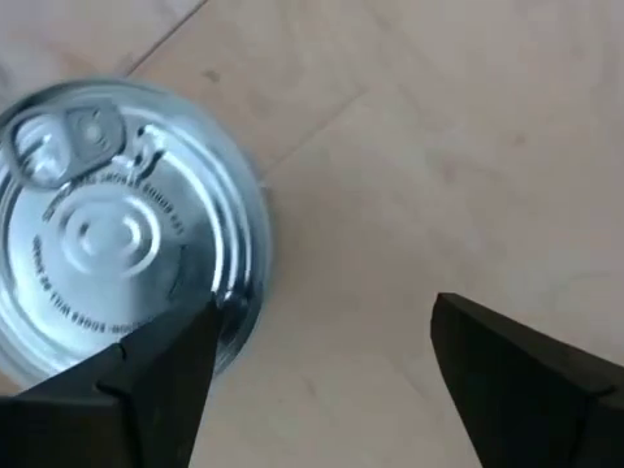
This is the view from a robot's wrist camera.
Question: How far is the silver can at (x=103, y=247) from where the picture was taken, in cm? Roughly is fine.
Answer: Its depth is about 11 cm.

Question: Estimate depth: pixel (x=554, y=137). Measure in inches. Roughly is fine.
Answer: Depth: 5 in.

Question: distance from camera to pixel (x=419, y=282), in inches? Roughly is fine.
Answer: Roughly 5 in from the viewpoint.

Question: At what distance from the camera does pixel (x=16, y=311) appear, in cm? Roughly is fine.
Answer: Estimated at 11 cm.

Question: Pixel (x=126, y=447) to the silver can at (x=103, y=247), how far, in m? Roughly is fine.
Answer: 0.06 m or so.

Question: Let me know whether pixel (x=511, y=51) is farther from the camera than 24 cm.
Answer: No

